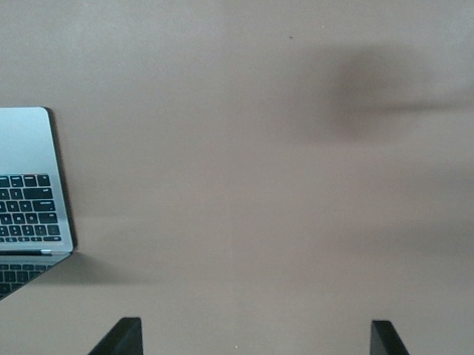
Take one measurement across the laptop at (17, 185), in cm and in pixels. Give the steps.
Actual size ≈ 23.8 cm
Edges: (17, 108), (17, 289)
Size in pixels = 289 - 108 = 181 px
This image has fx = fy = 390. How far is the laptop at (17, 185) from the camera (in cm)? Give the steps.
Depth = focal length · actual size / size in pixels = 390 · 23.8 / 181 = 51.3 cm
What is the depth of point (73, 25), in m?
0.49
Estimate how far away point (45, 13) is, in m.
0.49
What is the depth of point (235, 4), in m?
0.48
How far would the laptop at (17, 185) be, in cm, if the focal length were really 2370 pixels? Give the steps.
Depth = focal length · actual size / size in pixels = 2370 · 23.8 / 181 = 311.6 cm
